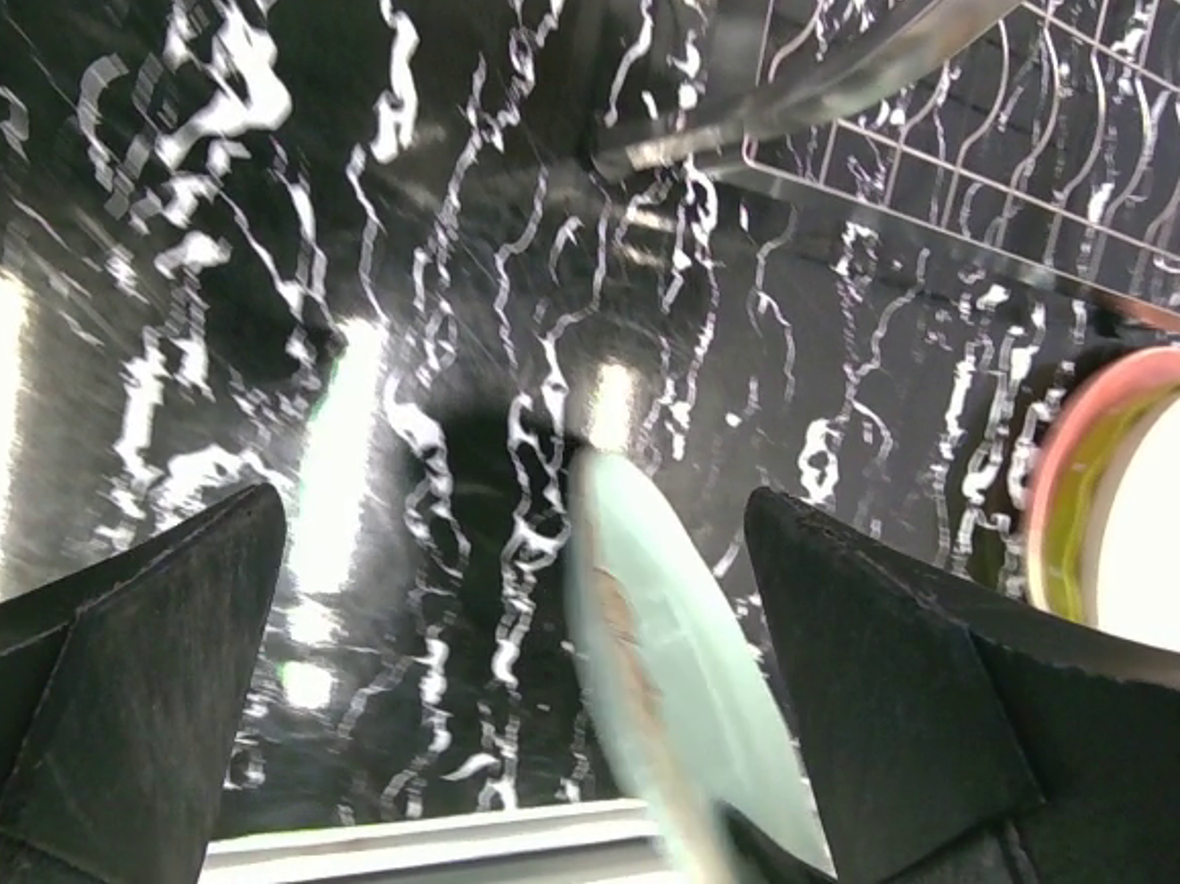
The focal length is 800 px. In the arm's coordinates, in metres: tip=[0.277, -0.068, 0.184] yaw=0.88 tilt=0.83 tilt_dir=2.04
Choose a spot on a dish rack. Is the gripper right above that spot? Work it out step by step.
Dish rack: pixel (969, 131)
Spot straight below the gripper: (345, 400)
Error right in the picture ≈ 0.332 m
Error up in the picture ≈ 0.133 m
Picture right, in the arm's axes = (cos(yaw), sin(yaw)) = (cos(0.88), sin(0.88)) = (0.637, 0.771)
Picture up, in the arm's axes = (-sin(yaw), cos(yaw)) = (-0.771, 0.637)
Move = error right × picture right + error up × picture up = 0.332 × (0.637, 0.771) + 0.133 × (-0.771, 0.637) = (0.109, 0.341) m
New position = tip + move = (0.277, -0.068) + (0.109, 0.341) = (0.386, 0.273) m
Length of the move = √(0.109² + 0.341²) = 0.358 m
Lined up (within 0.02 m)? 0.358 ≥ 0.02, so no
